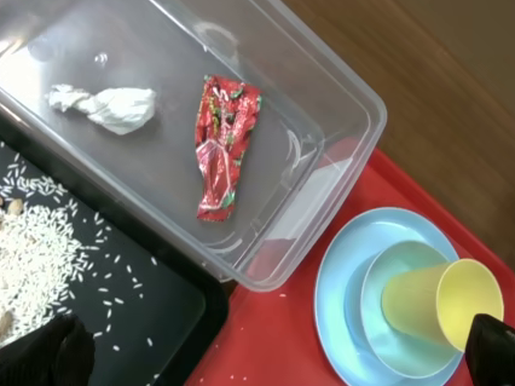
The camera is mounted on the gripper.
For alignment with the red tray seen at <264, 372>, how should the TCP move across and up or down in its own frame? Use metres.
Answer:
The gripper should go 0.013 metres to the left and 0.212 metres down.
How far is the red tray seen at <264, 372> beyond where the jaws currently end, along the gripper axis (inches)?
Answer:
6.5 inches forward.
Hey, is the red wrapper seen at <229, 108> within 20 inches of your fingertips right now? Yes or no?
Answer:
yes
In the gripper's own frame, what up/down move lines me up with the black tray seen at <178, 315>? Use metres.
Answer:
Move 0.156 metres down.
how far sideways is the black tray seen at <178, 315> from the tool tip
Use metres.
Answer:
Approximately 0.082 metres to the left.
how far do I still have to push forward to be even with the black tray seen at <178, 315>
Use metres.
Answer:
0.173 metres forward.
